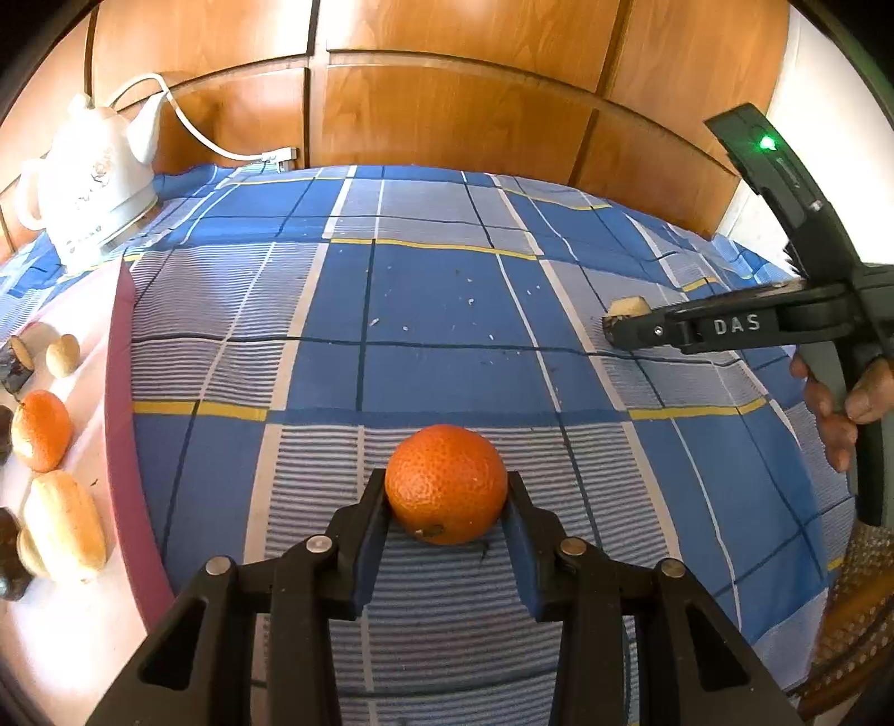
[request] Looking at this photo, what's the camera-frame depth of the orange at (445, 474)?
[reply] Around 97mm
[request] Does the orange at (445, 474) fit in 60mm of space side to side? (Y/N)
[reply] Y
